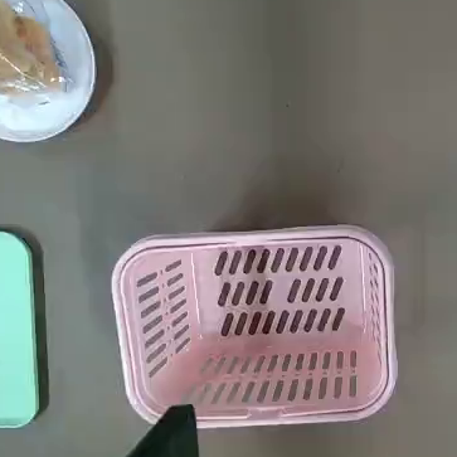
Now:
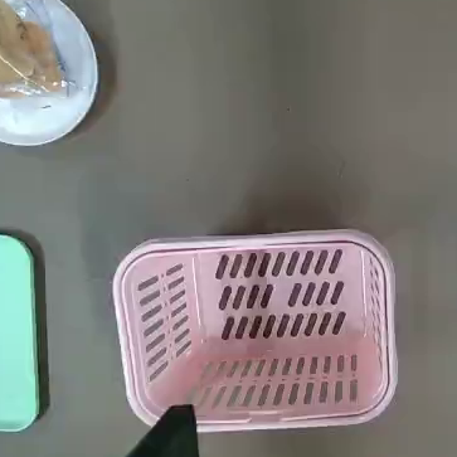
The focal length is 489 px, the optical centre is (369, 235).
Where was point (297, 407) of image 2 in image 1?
[296, 403]
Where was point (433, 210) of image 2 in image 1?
[433, 206]
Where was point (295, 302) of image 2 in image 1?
[294, 299]
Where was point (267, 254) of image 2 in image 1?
[266, 251]
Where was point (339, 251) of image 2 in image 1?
[338, 247]
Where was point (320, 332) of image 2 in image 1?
[319, 329]
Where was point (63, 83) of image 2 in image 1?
[61, 79]
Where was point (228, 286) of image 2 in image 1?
[227, 282]
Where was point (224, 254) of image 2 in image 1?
[223, 251]
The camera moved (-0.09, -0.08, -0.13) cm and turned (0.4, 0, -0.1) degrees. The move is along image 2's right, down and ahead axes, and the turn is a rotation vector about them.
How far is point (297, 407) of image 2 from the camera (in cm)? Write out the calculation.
In image 1: (296, 403)
Lens distortion: small
Without the rotation = (296, 403) rotated by (-0.4, 0, 0.1) degrees = (296, 407)
Disparity in x = 296 − 297 = -1 px, too small to triangulate
Estimated depth ≈ 50.8 cm
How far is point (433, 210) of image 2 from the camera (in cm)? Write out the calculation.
In image 1: (433, 206)
Lens distortion: small
Without the rotation = (433, 206) rotated by (-0.4, 0, 0.1) degrees = (433, 210)
Disparity in x = 433 − 433 = 0 px, too small to triangulate
Estimated depth ≈ 61.5 cm
